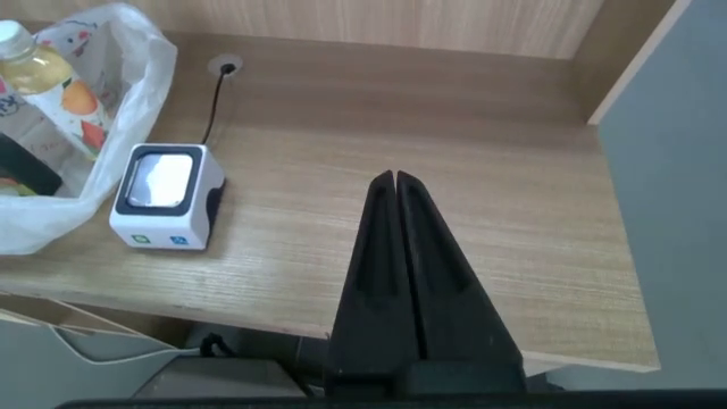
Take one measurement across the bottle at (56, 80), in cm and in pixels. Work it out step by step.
Real size ≈ 5.9 cm
Edges: (33, 104), (70, 67)
Size in the image = √((70 - 33)² + (104 - 67)²) = 52 px
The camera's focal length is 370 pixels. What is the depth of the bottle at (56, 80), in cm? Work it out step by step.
Depth = focal length · real size / size in the image = 370 · 5.9 / 52 = 42.0 cm
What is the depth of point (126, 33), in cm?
52.3
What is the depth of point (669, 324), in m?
1.097
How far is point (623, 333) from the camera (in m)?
0.391
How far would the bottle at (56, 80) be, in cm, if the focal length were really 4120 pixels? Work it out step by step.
Depth = focal length · real size / size in the image = 4120 · 5.9 / 52 = 467.5 cm
